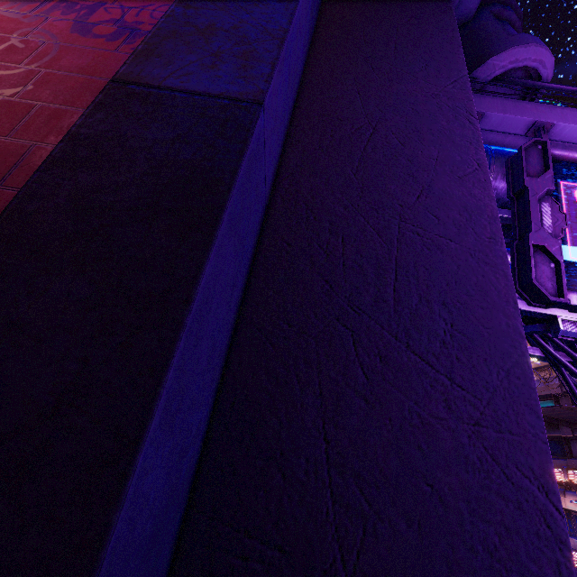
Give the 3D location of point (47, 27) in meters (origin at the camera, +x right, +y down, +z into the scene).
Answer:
(-2.68, -2.90, 3.21)

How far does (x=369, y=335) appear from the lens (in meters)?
2.68

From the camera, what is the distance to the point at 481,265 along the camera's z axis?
10.2 ft

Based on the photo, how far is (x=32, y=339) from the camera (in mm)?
1341

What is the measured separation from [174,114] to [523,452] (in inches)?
148

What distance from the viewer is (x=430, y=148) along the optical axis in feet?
12.9

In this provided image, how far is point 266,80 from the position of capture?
240 centimetres

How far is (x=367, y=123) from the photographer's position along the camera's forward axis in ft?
13.5

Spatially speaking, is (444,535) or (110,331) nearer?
(110,331)

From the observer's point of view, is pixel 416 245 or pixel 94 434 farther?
pixel 416 245

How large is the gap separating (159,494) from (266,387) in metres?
1.10

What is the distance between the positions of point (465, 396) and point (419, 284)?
109cm

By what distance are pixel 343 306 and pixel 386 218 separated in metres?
1.26

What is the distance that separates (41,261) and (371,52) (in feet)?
19.6

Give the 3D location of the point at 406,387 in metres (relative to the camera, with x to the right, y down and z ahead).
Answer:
(1.01, 0.85, 2.48)

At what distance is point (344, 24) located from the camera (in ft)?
17.9

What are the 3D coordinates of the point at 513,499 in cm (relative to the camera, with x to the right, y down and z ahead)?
(168, 157, 215)

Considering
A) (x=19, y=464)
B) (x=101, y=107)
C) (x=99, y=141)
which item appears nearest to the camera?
(x=19, y=464)

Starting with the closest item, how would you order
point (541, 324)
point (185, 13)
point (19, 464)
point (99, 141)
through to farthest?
point (19, 464)
point (99, 141)
point (185, 13)
point (541, 324)

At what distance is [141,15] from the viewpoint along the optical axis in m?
3.44

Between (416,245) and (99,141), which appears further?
(416,245)

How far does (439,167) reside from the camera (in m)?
3.78

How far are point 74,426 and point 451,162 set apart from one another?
15.1ft
